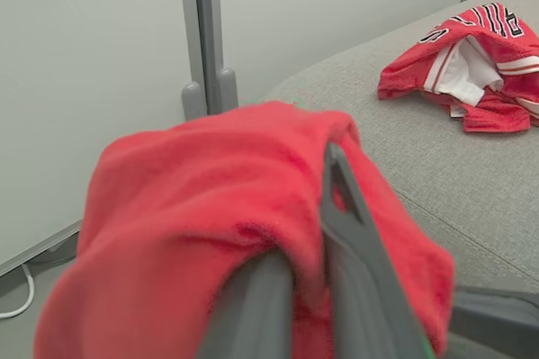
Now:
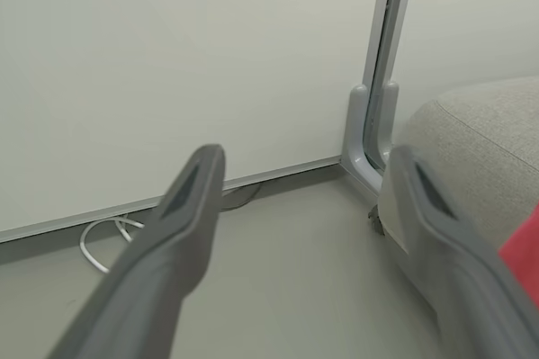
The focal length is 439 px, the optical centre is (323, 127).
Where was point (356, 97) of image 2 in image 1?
[190, 97]
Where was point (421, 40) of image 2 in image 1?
[245, 19]
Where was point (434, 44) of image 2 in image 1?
[260, 19]
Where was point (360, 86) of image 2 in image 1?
[191, 84]
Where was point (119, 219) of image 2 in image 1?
out of view
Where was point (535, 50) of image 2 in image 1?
out of view
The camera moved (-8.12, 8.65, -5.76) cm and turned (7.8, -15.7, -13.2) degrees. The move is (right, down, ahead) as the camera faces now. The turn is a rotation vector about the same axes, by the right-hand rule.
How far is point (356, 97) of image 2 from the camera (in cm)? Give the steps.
Same point in image 1: (190, 97)
Lens distortion: small
Without the rotation = (190, 97) rotated by (-7.8, 15.7, 13.2) degrees = (317, 142)
Disparity in y = 142 - 97 = 45 px
Pixels from centre = 142 - 127 = 15 px
Depth = (focal length * move down - pixels from centre * move ahead) / disparity = (439 * 8.65 - 15 * (-5.76)) / 45 = (3797.35 - (-86.4)) / 45 = 3883.75 / 45 = 86.3 cm
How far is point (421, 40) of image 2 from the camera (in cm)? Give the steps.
Same point in image 1: (245, 19)
Lens distortion: small
Without the rotation = (245, 19) rotated by (-7.8, 15.7, 13.2) degrees = (385, 80)
Disparity in y = 80 - 40 = 40 px
Pixels from centre = 80 - 127 = -47 px
Depth = (focal length * move down - pixels from centre * move ahead) / disparity = (439 * 8.65 - (-47) * (-5.76)) / 40 = (3797.35 - 270.72) / 40 = 3526.63 / 40 = 88.2 cm
